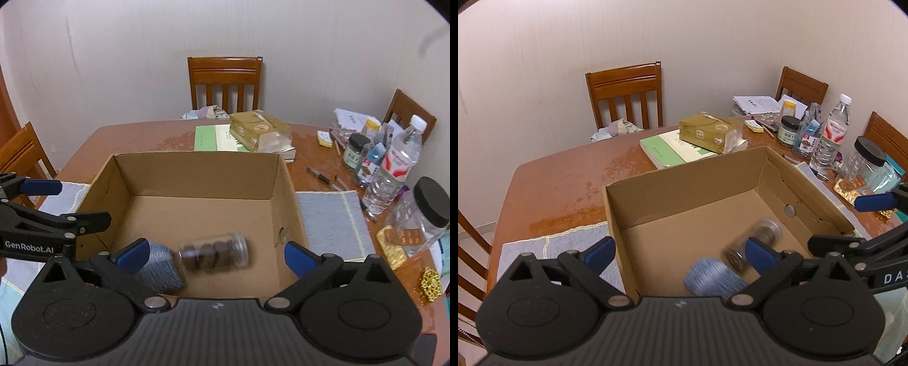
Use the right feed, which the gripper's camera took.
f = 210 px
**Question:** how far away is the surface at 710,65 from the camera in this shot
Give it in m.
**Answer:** 1.072 metres

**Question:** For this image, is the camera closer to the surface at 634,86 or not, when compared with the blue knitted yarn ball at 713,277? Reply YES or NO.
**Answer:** NO

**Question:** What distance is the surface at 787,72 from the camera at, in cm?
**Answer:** 113.7 centimetres

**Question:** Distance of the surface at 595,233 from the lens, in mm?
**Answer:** 338 millimetres

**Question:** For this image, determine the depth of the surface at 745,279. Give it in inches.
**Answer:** 11.1 inches

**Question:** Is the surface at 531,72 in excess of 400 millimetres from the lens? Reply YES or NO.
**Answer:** YES

